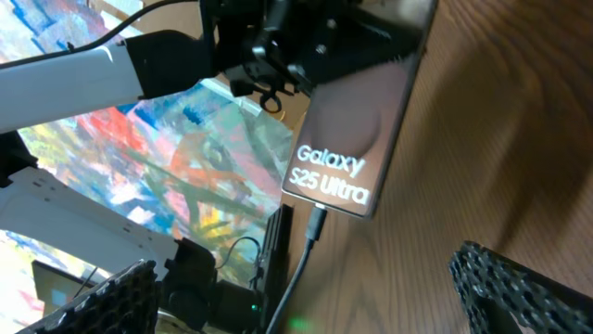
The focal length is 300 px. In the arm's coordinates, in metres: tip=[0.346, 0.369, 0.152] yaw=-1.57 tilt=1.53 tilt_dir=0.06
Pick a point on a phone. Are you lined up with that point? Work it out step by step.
Phone: at (343, 151)
Going straight down, the gripper lands: below the picture
Error right in the picture ≈ 0.008 m
Error up in the picture ≈ 0.116 m
Picture right, in the arm's axes = (cos(yaw), sin(yaw)) = (cos(-1.57), sin(-1.57)) = (0.001, -1.000)
Picture up, in the arm's axes = (-sin(yaw), cos(yaw)) = (1.000, 0.001)
Move = error right × picture right + error up × picture up = 0.008 × (0.001, -1.000) + 0.116 × (1.000, 0.001) = (0.116, -0.008) m
Target = tip + move = (0.346, 0.369) + (0.116, -0.008) = (0.462, 0.361) m
Length of the move = √(0.116² + (-0.008)²) = 0.116 m
Lined up (within 0.02 m)? 0.116 ≥ 0.02, so no
